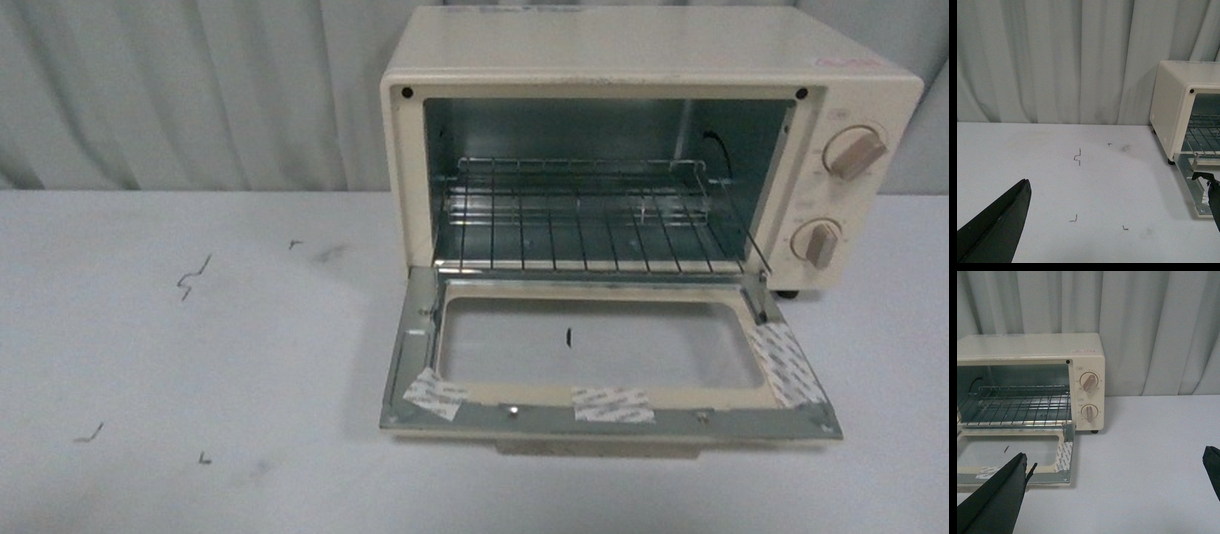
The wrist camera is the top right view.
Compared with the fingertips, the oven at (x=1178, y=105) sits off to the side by 15.5 cm right.
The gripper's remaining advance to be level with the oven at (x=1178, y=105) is 32.4 cm.
